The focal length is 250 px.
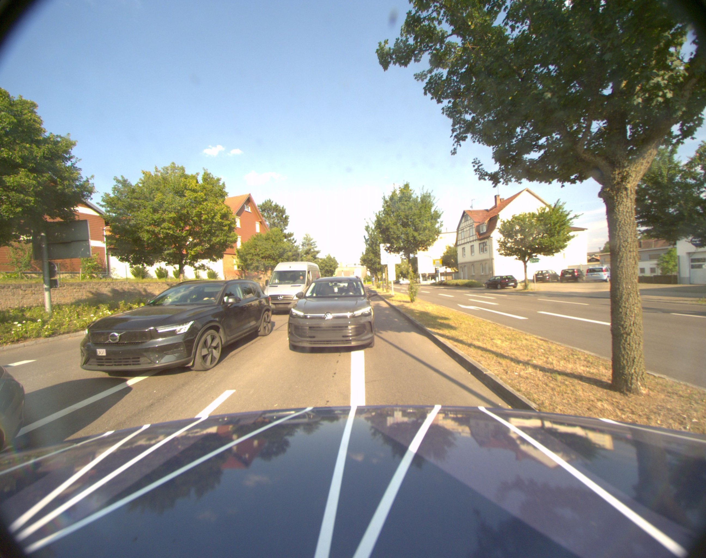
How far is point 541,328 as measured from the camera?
23.7 ft

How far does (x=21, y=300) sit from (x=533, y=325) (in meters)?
25.5

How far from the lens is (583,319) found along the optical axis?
8.77 metres

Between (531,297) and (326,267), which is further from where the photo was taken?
(326,267)

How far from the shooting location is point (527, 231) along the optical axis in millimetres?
21749

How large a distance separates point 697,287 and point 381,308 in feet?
74.0

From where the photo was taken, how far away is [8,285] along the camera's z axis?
14059 millimetres

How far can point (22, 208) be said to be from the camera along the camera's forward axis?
6.92 m

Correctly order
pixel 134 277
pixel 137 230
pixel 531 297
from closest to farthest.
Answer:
pixel 137 230
pixel 531 297
pixel 134 277

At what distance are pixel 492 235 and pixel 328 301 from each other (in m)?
32.0

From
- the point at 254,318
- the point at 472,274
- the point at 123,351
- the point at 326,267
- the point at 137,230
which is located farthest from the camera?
the point at 326,267

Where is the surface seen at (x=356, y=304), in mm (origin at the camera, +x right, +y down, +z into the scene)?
(53, 530, 5753)

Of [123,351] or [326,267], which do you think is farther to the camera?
[326,267]

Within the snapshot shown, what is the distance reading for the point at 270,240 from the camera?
24660mm

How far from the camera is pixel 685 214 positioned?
10.8 meters

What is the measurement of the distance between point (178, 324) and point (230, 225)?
47.1 ft

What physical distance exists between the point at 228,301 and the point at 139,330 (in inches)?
89.0

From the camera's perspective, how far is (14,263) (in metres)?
15.6

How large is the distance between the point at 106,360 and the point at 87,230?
9202 mm

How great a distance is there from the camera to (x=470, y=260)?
128 ft

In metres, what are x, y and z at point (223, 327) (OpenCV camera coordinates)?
(-2.57, 0.89, 4.87)

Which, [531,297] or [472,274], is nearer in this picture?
[531,297]

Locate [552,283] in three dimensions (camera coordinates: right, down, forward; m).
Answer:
(22.52, 0.16, 28.22)
